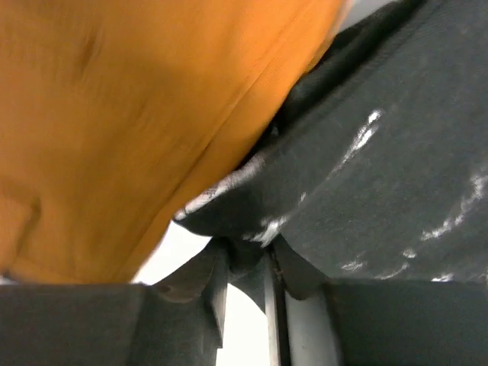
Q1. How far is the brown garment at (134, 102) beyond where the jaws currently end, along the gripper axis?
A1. 13 millimetres.

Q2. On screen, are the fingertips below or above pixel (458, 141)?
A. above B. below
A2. B

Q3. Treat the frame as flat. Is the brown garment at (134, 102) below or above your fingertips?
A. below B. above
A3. B

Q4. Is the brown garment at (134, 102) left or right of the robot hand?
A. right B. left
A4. B

